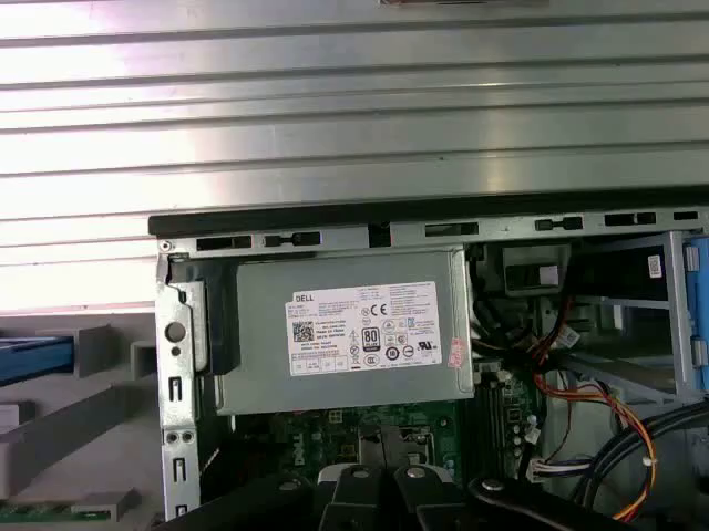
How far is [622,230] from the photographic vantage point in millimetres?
219

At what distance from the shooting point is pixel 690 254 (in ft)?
0.729

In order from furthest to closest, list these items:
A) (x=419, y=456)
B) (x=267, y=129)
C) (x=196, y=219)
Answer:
(x=267, y=129), (x=419, y=456), (x=196, y=219)

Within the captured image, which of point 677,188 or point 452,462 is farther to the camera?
point 452,462

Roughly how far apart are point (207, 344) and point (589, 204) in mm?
200

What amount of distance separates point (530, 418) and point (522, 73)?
0.302 metres

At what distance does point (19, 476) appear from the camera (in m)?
0.237

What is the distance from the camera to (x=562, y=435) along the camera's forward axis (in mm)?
353

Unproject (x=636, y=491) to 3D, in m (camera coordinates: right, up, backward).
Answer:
(0.244, -0.192, -0.376)

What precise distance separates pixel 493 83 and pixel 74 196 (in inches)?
15.15

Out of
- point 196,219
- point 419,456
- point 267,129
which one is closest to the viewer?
point 196,219

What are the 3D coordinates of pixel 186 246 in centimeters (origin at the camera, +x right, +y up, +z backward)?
(-8.1, 1.2, -21.2)

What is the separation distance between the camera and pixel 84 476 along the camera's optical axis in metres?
0.364

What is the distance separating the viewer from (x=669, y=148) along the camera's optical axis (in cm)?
39.5

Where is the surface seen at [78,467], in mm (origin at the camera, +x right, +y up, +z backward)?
(-232, -165, -363)

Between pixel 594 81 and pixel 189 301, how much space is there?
1.304 feet

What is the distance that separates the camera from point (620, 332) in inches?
14.65

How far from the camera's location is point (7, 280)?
0.376 metres

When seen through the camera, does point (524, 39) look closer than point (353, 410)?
No

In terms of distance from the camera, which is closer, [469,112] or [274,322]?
[274,322]

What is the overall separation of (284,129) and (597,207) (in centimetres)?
26.6

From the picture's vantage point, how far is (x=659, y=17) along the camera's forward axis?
398 millimetres

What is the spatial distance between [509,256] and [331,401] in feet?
0.386
